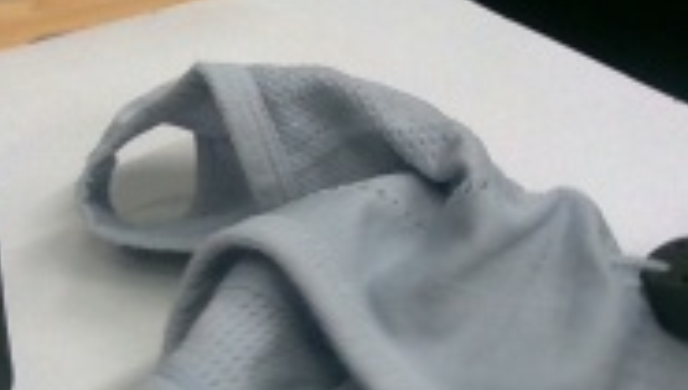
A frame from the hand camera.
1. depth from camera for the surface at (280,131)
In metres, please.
0.262 metres
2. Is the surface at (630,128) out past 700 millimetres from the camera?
no
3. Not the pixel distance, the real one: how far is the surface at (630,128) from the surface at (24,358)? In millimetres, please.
341 millimetres
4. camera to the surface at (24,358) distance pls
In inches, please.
10.4 inches
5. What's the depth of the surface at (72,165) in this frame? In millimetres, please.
350 millimetres
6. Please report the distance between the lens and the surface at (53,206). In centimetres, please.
32.8 centimetres
